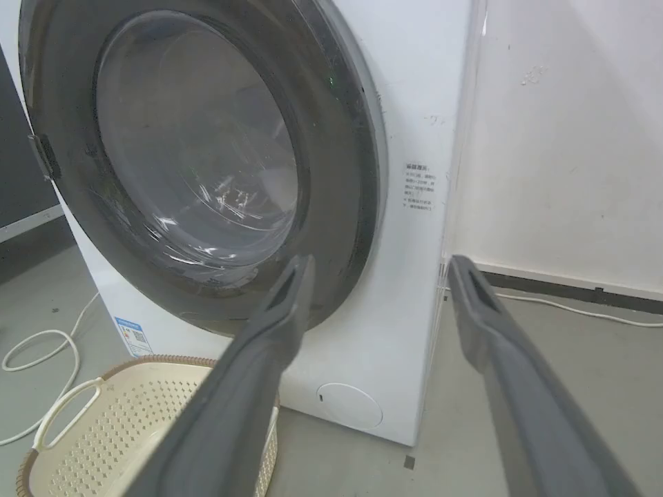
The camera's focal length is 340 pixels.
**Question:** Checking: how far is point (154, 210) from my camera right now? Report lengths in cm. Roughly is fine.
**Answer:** About 53 centimeters

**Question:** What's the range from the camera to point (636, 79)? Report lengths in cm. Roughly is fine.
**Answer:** About 58 centimeters

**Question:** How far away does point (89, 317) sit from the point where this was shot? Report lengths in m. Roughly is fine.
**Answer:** About 0.94 meters

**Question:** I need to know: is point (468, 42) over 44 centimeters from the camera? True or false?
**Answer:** False

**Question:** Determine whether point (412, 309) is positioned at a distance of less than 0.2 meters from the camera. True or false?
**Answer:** False

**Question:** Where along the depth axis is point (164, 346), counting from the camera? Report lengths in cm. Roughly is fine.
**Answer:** About 68 centimeters

